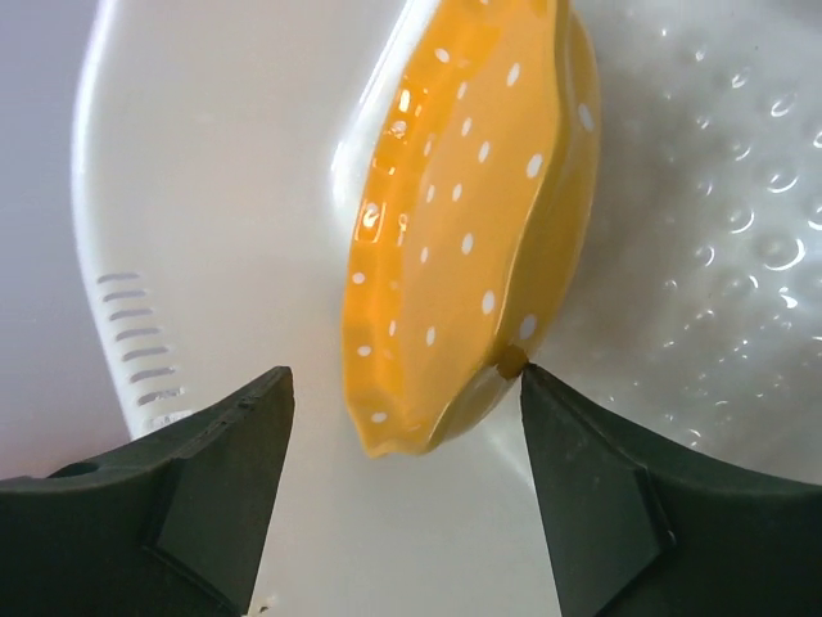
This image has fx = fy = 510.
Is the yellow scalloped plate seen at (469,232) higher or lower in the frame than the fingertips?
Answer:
higher
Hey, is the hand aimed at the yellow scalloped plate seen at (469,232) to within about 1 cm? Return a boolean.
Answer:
false
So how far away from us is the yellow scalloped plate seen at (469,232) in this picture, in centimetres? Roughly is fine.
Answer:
17
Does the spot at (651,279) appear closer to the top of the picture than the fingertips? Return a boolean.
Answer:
true
